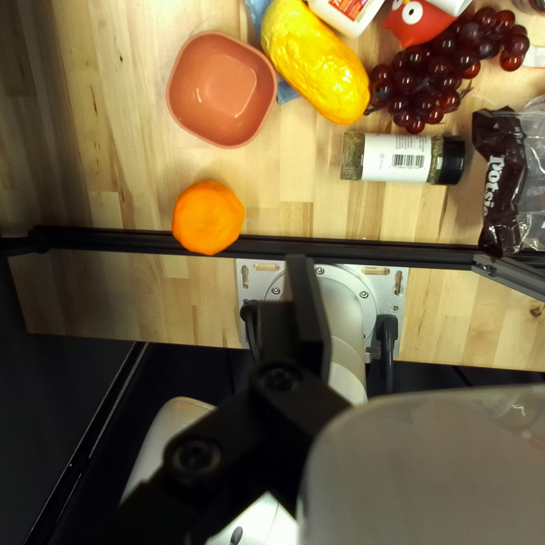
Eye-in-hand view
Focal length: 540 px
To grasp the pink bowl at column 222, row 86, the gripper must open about 95 millimetres.
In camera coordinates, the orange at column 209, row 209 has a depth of 516 millimetres.
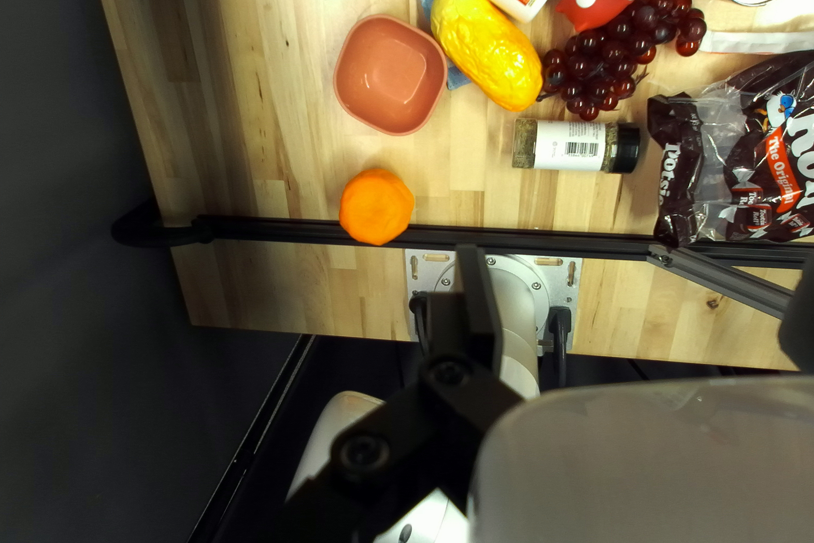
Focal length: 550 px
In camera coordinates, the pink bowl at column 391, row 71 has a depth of 497 millimetres.
